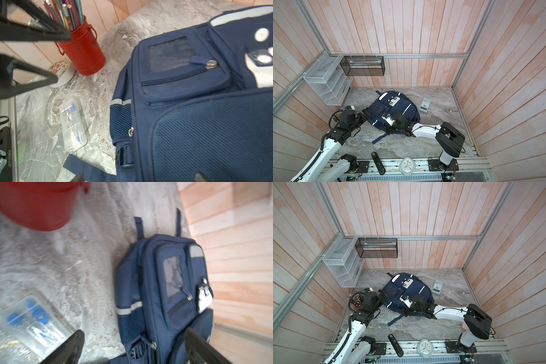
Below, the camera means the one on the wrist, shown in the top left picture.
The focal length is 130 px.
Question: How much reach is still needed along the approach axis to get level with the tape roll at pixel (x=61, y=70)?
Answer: 33.6cm

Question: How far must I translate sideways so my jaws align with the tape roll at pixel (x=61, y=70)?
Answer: Left by 22.6cm

